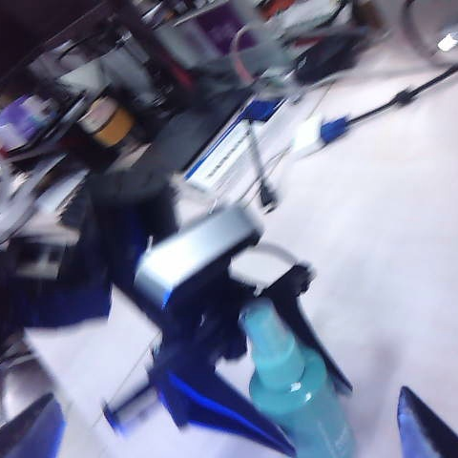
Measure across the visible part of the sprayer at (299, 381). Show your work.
Real size ≈ 4.6 cm
Edges: (261, 412), (324, 362)
Apparent size = √((324 - 261)² + (412 - 362)²) = 80 px
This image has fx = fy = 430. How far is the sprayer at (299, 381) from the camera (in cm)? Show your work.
Distance from the camera = focal length · real size / apparent size = 430 · 4.6 / 80 = 24.7 cm
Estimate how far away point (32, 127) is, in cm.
111.8
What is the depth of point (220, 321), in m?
0.287
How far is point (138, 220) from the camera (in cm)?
30.1
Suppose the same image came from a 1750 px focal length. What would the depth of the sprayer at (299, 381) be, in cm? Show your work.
Distance from the camera = focal length · real size / apparent size = 1750 · 4.6 / 80 = 100.6 cm
